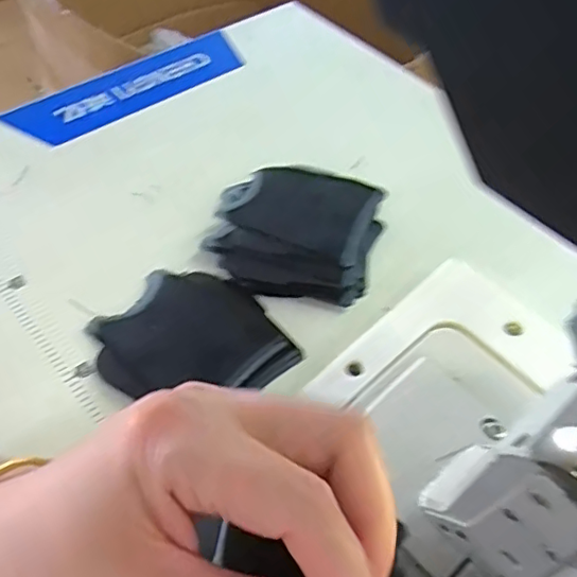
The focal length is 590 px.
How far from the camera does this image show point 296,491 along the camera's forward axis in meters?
0.148

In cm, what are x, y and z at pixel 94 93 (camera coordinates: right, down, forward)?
(-20.0, -20.1, 61.2)

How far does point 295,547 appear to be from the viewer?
146 mm

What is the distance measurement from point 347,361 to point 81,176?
0.300 meters

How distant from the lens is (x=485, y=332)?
425 mm

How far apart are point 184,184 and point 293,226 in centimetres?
13.6

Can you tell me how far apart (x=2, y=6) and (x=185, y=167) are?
1.885 meters

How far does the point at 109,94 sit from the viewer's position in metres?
0.613

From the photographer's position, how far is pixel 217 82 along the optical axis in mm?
646

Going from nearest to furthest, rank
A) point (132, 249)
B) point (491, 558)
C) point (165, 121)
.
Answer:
point (491, 558), point (132, 249), point (165, 121)

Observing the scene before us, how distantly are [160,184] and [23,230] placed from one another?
124 mm

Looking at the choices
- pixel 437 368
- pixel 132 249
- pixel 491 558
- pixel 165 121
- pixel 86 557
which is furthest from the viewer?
pixel 165 121

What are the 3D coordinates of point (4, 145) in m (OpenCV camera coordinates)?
(-0.258, -0.130, 0.538)

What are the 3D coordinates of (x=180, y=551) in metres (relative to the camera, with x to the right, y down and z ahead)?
(-0.028, 0.068, 0.154)

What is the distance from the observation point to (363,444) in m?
0.169

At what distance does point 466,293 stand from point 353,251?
89mm

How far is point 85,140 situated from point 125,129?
0.128 feet

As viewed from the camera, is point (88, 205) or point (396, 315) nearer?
point (396, 315)

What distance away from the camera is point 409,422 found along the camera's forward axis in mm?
380

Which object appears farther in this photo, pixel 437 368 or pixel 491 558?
pixel 437 368

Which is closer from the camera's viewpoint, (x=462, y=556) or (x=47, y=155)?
(x=462, y=556)

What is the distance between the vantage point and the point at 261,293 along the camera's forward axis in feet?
1.504

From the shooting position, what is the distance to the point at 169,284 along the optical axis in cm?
46.3
